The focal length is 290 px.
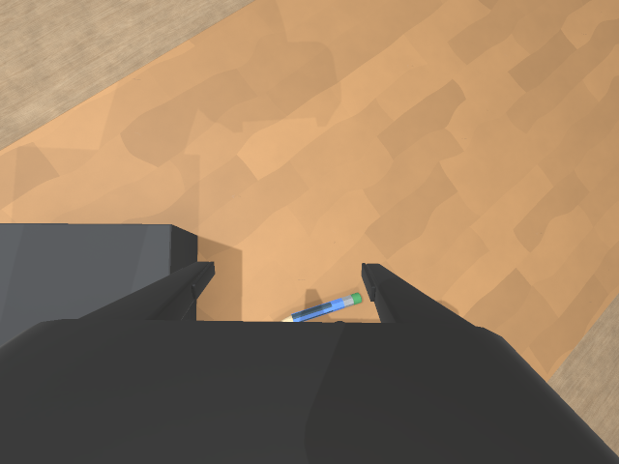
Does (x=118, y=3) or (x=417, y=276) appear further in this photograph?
(x=118, y=3)

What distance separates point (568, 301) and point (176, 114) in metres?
0.496

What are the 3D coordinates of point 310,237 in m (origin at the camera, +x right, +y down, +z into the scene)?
(0.002, 0.006, 0.305)

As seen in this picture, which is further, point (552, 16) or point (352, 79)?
point (552, 16)

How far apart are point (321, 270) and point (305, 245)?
31 mm

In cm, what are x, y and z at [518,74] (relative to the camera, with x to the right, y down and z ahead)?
(26.9, -20.2, 37.5)

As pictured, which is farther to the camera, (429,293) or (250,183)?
(429,293)

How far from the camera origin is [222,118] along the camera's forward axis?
29.9cm

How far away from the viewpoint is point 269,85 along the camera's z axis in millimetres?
312

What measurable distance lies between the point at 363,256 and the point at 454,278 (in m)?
0.111

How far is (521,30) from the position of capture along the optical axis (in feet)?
1.257

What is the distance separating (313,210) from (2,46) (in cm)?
141.6

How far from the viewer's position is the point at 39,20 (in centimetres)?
103.9

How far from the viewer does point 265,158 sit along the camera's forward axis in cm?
30.3

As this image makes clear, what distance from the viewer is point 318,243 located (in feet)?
1.002

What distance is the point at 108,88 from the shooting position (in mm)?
281

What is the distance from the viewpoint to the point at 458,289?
1.086 ft
